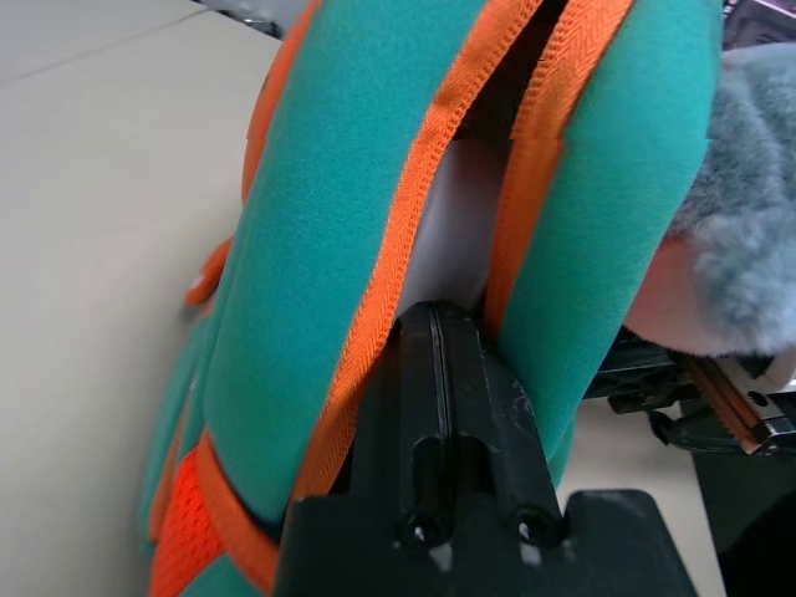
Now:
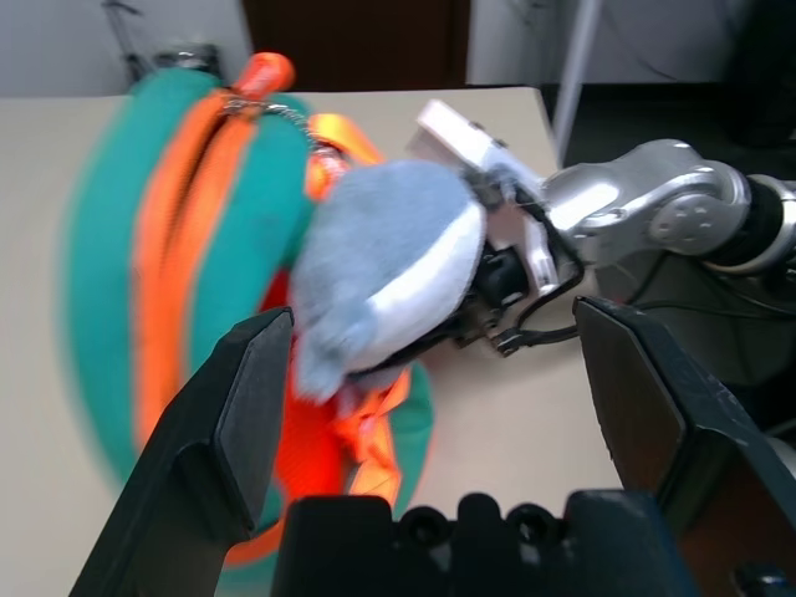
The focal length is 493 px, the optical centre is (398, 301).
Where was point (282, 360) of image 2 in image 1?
on the gripper
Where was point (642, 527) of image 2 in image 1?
on the gripper
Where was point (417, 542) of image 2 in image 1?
on the gripper
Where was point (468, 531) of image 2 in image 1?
on the gripper
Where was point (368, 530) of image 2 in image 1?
on the gripper
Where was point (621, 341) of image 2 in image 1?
on the gripper
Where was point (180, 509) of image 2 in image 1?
on the gripper
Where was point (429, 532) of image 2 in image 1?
on the gripper
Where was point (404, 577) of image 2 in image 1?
on the gripper
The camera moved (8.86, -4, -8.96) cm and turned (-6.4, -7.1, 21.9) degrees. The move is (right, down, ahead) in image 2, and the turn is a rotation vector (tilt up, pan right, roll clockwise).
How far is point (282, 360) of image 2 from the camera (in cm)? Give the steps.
In image 1: it moves with the camera, so can't triangulate
Estimated depth ~ 11.6 cm
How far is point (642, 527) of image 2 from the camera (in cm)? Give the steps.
In image 1: it moves with the camera, so can't triangulate
Estimated depth ~ 6.4 cm
